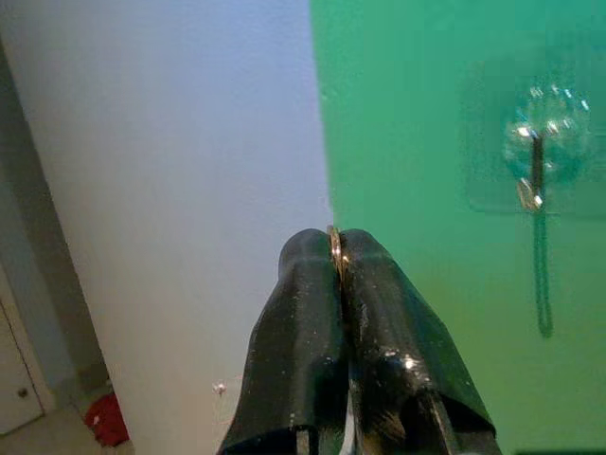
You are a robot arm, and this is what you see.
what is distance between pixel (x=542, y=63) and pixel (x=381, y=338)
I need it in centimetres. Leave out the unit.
13.0

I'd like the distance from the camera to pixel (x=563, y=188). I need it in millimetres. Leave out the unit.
142

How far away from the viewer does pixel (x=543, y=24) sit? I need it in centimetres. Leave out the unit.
13.4

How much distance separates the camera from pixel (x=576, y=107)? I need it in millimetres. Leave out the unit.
134

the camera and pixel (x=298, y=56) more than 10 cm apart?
Yes.

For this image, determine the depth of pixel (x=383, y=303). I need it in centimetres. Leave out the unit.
6.5

